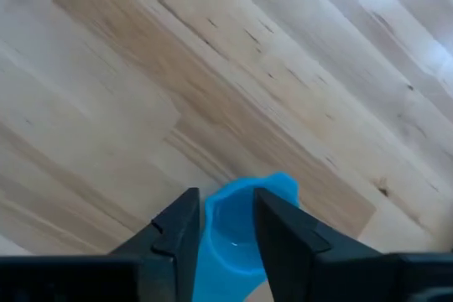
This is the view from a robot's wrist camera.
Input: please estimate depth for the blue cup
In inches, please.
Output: 7 in.
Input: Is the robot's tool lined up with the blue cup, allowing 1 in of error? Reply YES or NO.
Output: NO.
